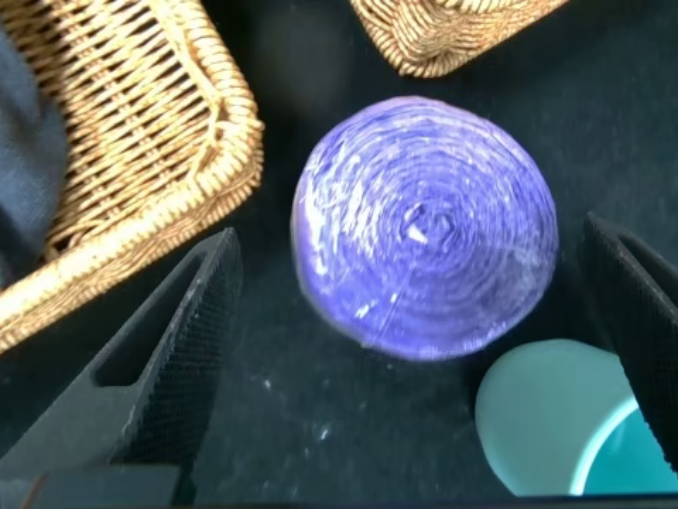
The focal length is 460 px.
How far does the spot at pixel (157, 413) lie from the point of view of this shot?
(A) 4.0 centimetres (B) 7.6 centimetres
(B)
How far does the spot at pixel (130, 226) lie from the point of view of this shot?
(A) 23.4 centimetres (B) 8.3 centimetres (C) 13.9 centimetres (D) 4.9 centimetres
(C)
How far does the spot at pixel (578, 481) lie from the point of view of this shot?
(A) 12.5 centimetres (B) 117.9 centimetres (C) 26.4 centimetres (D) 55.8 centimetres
(A)
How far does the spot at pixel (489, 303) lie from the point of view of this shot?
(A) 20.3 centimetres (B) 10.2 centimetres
(B)
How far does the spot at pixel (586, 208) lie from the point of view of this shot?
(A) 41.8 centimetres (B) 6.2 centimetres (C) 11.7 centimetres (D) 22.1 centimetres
(D)
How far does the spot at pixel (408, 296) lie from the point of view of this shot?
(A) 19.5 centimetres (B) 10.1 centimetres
(B)
